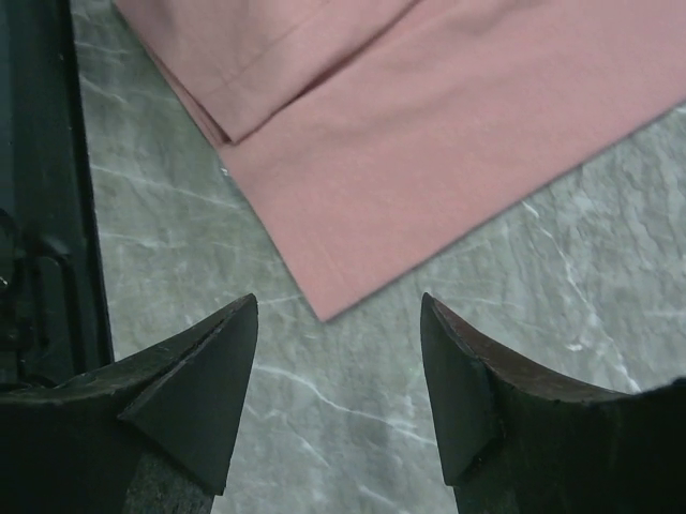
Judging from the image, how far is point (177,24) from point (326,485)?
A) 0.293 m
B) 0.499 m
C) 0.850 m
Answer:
A) 0.293 m
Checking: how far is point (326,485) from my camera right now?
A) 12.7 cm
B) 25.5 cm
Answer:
B) 25.5 cm
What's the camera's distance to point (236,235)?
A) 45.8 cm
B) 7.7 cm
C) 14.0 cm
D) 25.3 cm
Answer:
D) 25.3 cm
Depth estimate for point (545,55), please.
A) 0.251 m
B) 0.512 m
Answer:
A) 0.251 m
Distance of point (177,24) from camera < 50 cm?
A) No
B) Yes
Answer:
B) Yes
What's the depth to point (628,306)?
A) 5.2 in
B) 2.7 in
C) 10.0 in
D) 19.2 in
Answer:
C) 10.0 in
